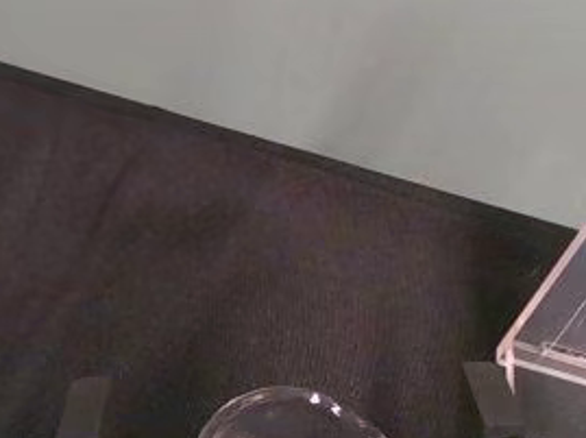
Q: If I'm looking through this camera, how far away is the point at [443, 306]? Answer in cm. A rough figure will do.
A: Roughly 26 cm
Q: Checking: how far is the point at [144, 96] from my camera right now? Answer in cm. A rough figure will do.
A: Roughly 66 cm
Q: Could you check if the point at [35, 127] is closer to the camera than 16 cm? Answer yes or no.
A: No
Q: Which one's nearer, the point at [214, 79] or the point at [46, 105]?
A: The point at [46, 105]
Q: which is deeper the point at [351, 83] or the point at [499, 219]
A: The point at [351, 83]
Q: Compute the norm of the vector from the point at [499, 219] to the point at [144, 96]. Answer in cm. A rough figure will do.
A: Roughly 42 cm
